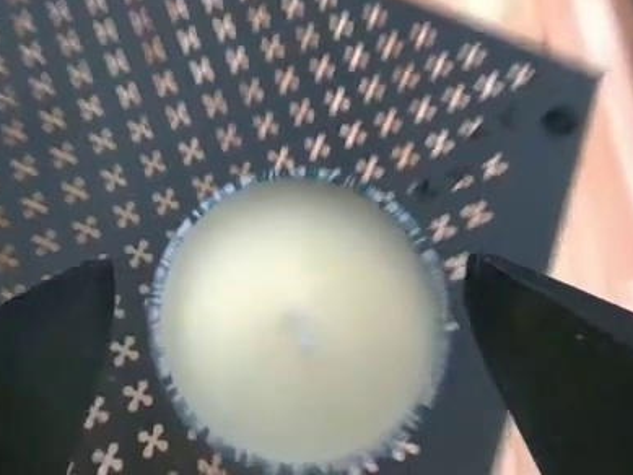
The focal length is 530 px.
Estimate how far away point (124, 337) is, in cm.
13.4
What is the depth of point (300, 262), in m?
0.106
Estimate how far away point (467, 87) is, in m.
0.158
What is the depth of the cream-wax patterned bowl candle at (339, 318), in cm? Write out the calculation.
Real size ~ 6.0 cm
Opposite edges: (151, 334), (448, 309)
Size in the image = sqrt((448 - 151)**2 + (334 - 309)**2) = 298 px
Distance = focal length * real size / size in the image = 530 * 6.0 / 298 = 10.7 cm
